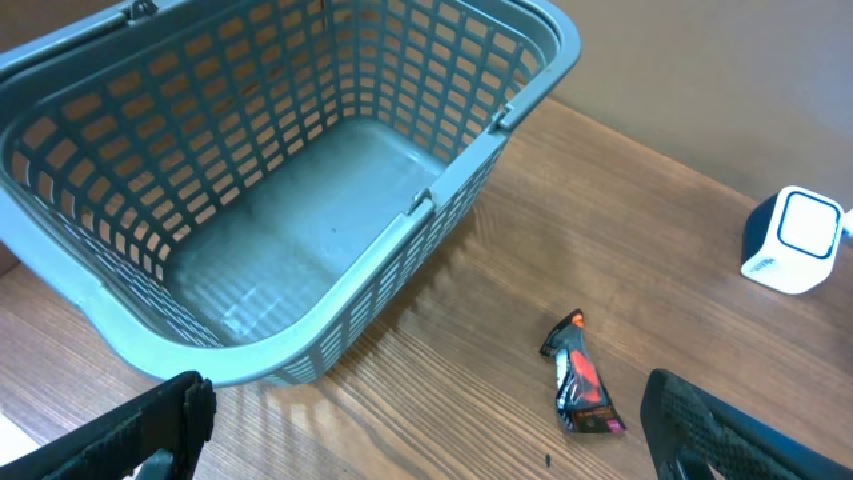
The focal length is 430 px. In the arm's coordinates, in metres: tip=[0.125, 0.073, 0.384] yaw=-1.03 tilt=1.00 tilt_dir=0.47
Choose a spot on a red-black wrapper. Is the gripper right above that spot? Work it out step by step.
Red-black wrapper: pixel (584, 391)
Spot straight below the gripper: (378, 477)
Offset right in the image ≈ 0.225 m
Offset up in the image ≈ 0.087 m
Image right, in the arm's axes = (cos(yaw), sin(yaw)) = (cos(-1.03), sin(-1.03)) = (0.515, -0.857)
Image up, in the arm's axes = (-sin(yaw), cos(yaw)) = (0.857, 0.515)
Move = offset right × image right + offset up × image up = 0.225 × (0.515, -0.857) + 0.087 × (0.857, 0.515) = (0.190, -0.148) m
Goal = tip + move = (0.125, 0.073) + (0.190, -0.148) = (0.315, -0.075) m
Distance to move = √(0.190² + (-0.148)²) = 0.241 m
Lined up (within 0.02 m)? 0.241 ≥ 0.02, so no
